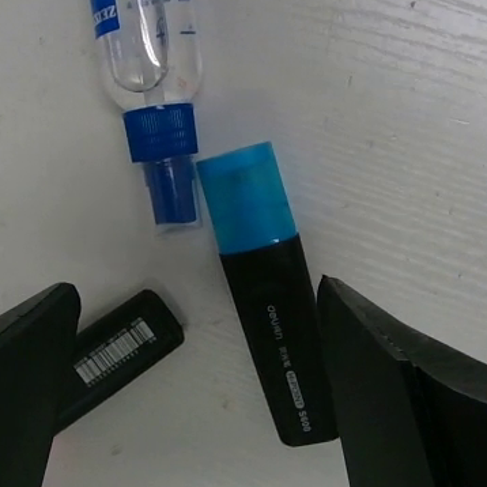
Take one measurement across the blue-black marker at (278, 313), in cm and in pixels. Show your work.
Physical span ≈ 10.4 cm
Edge pixels: (232, 151), (316, 444)
Span in the image = sqrt((316 - 232)^2 + (444 - 151)^2) = 305 px
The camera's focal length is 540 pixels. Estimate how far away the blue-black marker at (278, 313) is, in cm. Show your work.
Distance = focal length * physical span / span in the image = 540 * 10.4 / 305 = 18.4 cm
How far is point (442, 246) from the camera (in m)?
0.179
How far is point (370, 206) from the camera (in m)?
0.181
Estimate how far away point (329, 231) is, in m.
0.184
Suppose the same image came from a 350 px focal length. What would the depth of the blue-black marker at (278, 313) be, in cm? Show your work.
Distance = focal length * physical span / span in the image = 350 * 10.4 / 305 = 11.9 cm
